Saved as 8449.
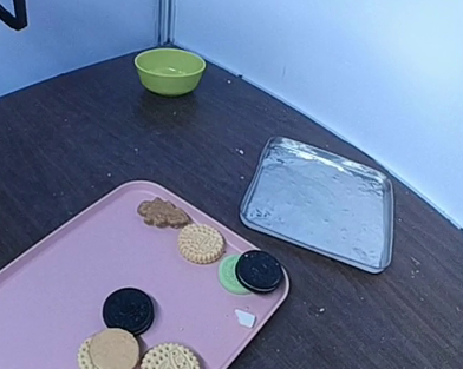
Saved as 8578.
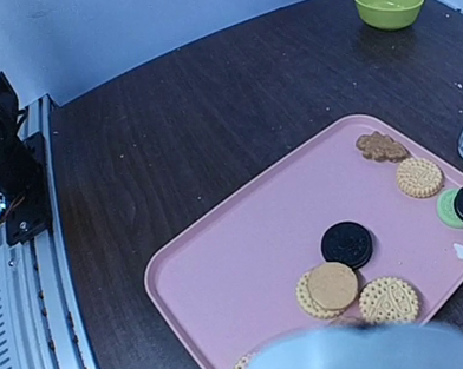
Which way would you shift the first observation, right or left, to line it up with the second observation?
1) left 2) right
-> 2) right
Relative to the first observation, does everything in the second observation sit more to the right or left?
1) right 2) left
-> 1) right
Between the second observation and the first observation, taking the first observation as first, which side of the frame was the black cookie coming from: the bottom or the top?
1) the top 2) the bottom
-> 2) the bottom
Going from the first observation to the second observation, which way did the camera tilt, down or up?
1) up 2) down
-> 2) down
